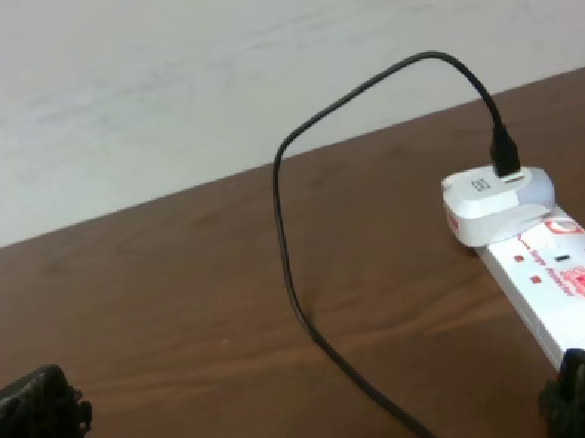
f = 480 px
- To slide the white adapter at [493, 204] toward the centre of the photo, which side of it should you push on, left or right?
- right
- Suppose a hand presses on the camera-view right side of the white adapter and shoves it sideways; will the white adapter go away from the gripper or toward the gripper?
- toward the gripper
